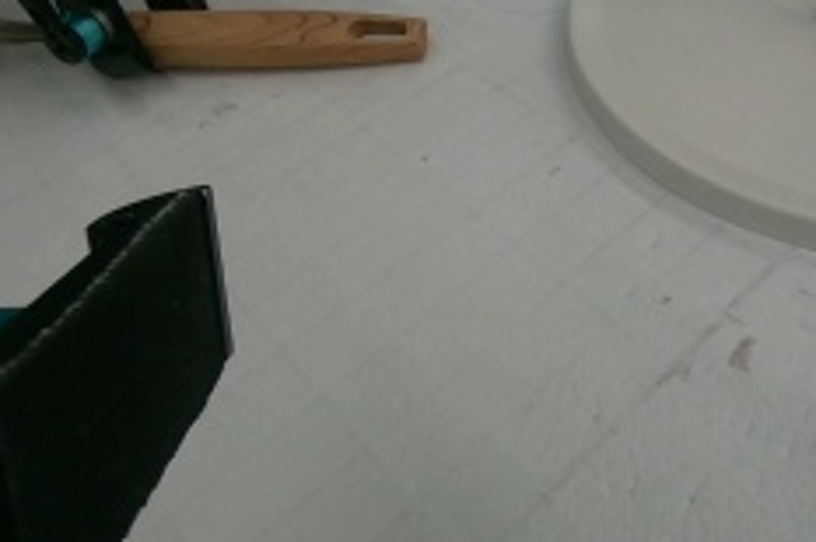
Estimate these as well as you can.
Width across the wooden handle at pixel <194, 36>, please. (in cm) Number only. 2.2
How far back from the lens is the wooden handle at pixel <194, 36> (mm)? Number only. 290
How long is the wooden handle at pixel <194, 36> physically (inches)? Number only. 4.3
